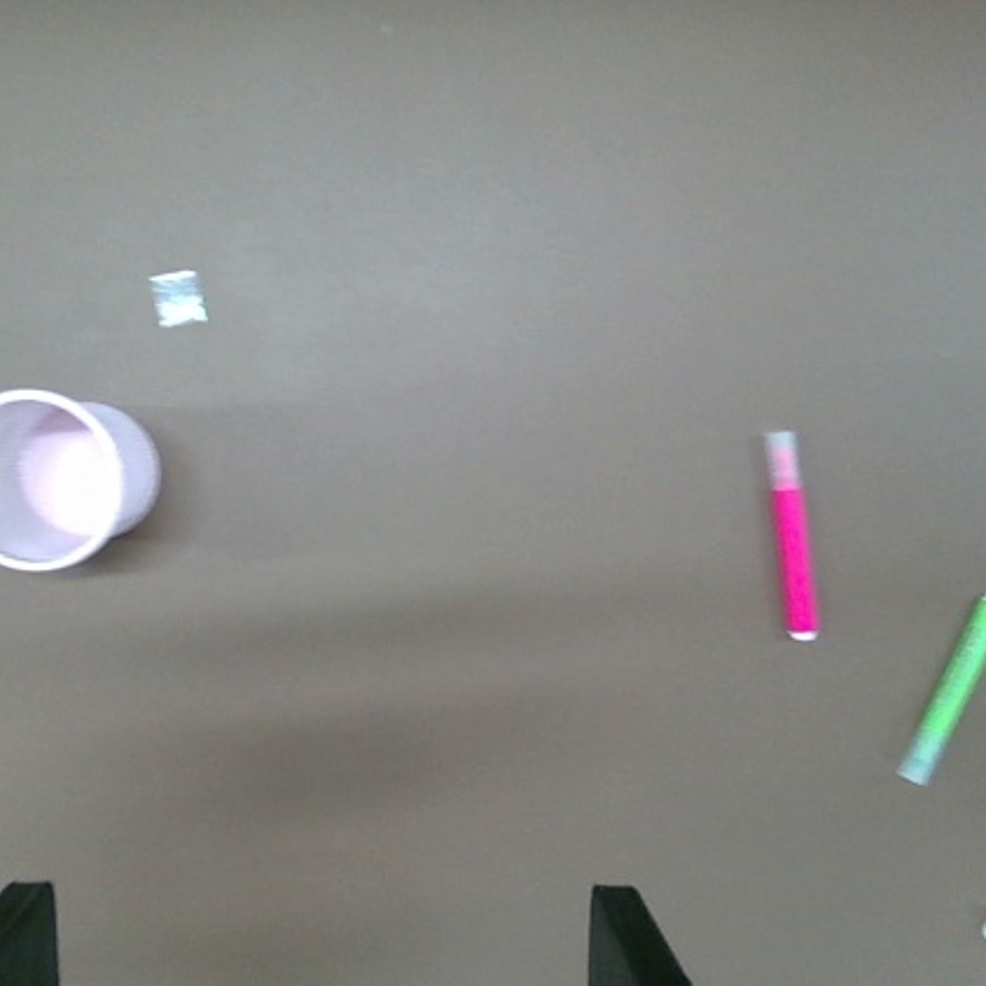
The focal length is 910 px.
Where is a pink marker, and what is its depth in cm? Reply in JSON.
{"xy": [788, 505], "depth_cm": 55.6}
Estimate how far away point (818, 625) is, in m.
0.574
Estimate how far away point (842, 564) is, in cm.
56.8
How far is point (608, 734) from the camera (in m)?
0.583
